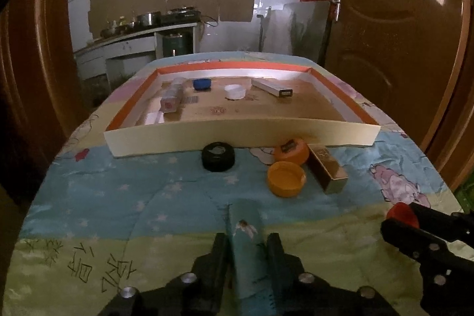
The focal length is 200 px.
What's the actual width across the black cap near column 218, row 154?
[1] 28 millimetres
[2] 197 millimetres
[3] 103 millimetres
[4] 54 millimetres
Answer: [1] 28 millimetres
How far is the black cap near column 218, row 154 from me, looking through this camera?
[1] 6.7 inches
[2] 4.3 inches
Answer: [1] 6.7 inches
